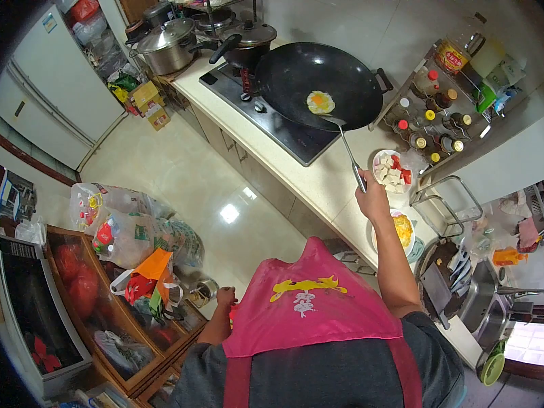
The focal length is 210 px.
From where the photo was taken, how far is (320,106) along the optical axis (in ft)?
2.389

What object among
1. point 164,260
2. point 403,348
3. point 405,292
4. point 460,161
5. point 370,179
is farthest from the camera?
point 164,260

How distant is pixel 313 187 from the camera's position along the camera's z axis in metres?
0.729

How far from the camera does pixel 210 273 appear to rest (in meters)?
1.455

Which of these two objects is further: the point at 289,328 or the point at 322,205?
the point at 322,205

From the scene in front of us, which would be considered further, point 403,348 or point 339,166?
point 339,166

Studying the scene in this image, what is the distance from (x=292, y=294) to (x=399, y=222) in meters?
0.540

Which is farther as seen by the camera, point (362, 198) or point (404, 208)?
point (404, 208)

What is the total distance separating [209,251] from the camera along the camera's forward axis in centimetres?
147.9

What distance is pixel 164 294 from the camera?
811 mm

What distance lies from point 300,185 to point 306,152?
0.135 meters

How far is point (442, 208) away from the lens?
0.714 m

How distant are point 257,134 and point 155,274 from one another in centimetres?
76.1

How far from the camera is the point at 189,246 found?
1.297 meters

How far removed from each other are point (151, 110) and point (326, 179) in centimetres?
167.1

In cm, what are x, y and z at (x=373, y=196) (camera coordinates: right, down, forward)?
(23.0, -1.8, 43.7)

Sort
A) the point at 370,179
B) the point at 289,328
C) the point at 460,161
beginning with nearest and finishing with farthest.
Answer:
the point at 289,328
the point at 370,179
the point at 460,161

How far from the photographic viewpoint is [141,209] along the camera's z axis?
4.012 ft

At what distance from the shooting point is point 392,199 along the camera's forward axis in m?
0.738

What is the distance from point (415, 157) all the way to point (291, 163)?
500 millimetres

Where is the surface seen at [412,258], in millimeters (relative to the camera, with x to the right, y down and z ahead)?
(524, 207, 635)

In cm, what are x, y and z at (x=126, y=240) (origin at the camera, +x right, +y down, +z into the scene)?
(-69.0, 16.5, 80.1)

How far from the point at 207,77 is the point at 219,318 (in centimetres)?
105.1
